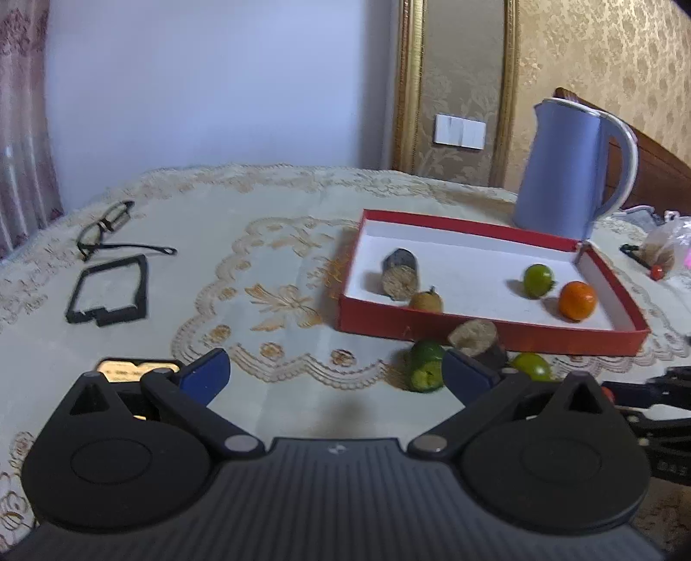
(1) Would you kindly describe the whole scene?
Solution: A dark gripper reaches over a cloth-covered table holding a shallow red box with a white inside, which contains an orange fruit, a green fruit and a couple of other small pieces. More green and dark pieces lie in front of the box, and a pale blue jug-like kettle stands behind it on the right. A pair of glasses and a dark frame-like object lie on the left.
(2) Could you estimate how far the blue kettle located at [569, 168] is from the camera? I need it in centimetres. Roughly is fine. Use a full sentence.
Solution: The blue kettle located at [569, 168] sits 37 cm from the camera.
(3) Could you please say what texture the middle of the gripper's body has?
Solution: Raised parallel ridges
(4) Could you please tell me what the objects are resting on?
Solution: They are resting on a table covered with a pale, decorated cloth.
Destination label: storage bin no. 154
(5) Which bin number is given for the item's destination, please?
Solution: Bin no. 154
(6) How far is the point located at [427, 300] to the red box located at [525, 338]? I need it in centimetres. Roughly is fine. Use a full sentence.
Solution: A string stretched from the point located at [427, 300] to the red box located at [525, 338] would measure 9 cm.
